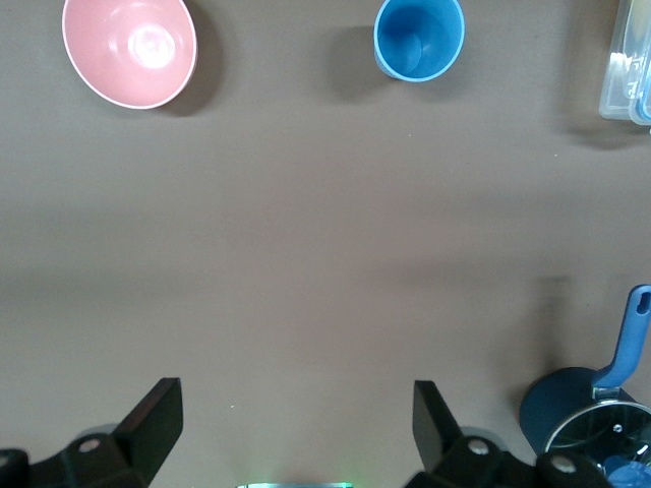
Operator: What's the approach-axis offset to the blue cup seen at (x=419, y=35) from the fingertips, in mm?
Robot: The blue cup seen at (x=419, y=35): 311 mm.
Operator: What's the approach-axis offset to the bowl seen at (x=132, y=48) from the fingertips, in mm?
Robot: The bowl seen at (x=132, y=48): 311 mm.
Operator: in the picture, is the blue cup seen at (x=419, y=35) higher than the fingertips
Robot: Yes.
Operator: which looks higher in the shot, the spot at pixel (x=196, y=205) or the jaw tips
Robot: The spot at pixel (x=196, y=205) is higher in the shot.
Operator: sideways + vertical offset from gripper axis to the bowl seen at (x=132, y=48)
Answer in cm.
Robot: The sideways and vertical offset from the gripper's axis to the bowl seen at (x=132, y=48) is 20.8 cm left and 24.9 cm up.
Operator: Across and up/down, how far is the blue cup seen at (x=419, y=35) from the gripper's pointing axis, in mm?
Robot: It's 118 mm right and 264 mm up in the gripper's frame.
